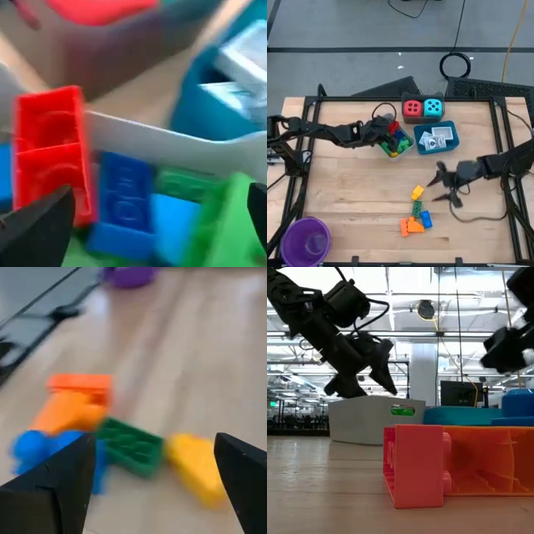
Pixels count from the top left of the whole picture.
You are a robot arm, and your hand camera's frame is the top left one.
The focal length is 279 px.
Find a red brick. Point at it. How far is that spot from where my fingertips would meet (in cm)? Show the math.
Where the fingertips would meet: pixel (160, 193), depth ≈ 11.0 cm
Red brick: pixel (51, 150), depth ≈ 12.5 cm
Forward = object depth - fingertip depth = 12.5 - 11.0 = 1.5 cm
Right of the fingertips ≈ -4.8 cm
Down from the fingertips ≈ -1.6 cm
Straight-line distance = sqrt(forward^2 + right^2 + down^2) = sqrt(1.5^2 + (-4.8)^2 + (-1.6)^2) = 5.3 cm
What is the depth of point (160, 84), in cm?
25.6
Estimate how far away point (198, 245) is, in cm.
13.9
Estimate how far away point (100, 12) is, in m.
0.164
